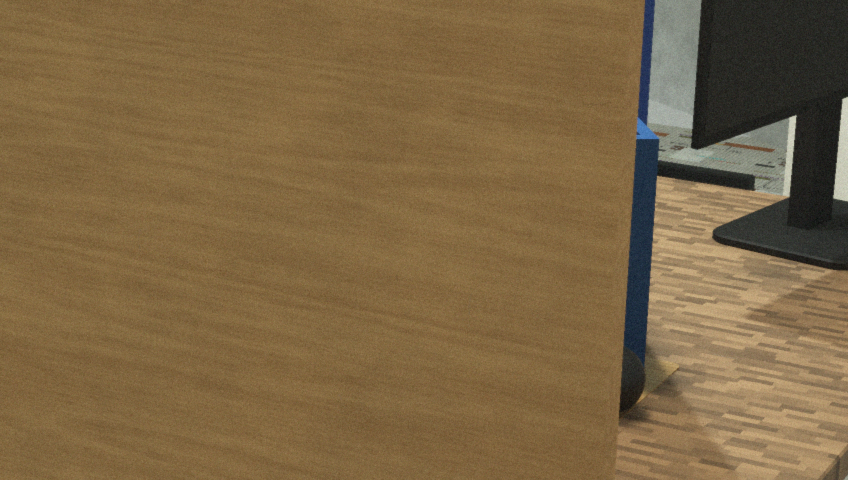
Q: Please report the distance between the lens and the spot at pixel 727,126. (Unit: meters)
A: I'd say 1.91 meters.
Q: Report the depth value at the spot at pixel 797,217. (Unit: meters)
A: 2.13 meters or so.
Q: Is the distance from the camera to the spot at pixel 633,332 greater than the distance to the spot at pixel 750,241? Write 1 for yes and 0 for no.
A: 0
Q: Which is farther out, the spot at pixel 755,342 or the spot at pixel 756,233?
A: The spot at pixel 756,233 is further away.
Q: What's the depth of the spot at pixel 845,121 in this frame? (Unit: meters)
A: Depth: 2.97 meters.
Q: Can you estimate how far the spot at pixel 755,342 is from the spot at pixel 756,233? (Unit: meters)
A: ~0.32 meters
